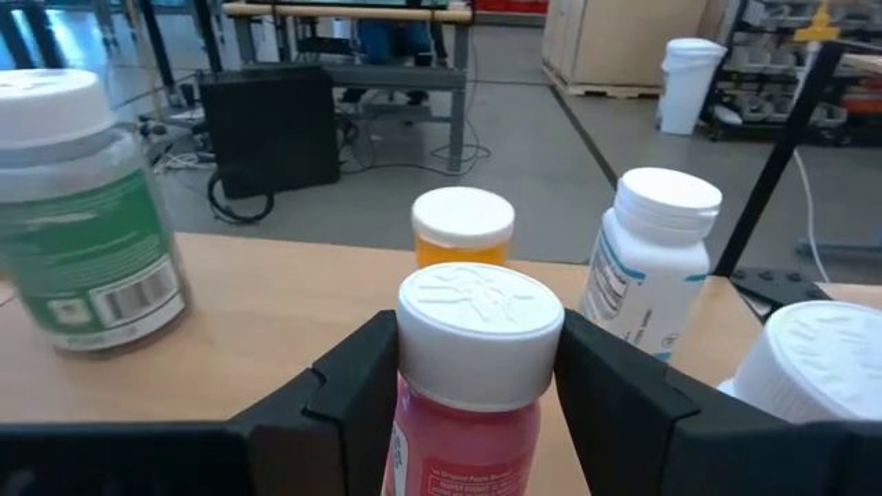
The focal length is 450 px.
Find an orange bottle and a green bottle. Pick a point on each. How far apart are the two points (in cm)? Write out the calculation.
Orange bottle: pixel (463, 230), depth ~ 19.2 cm
Green bottle: pixel (83, 262), depth ~ 17.9 cm
Gap across the image ~ 15.5 cm
Depth gap = 19.2 - 17.9 = 1.3 cm
Total distance = sqrt(gap across the image**2 + depth gap**2) = sqrt(15.5**2 + 1.3**2) = 15.6 cm
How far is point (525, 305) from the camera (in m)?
0.097
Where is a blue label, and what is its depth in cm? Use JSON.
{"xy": [641, 269], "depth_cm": 19.0}
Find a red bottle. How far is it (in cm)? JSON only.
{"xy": [474, 412], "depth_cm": 9.0}
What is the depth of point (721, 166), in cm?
291.4
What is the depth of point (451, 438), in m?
0.092
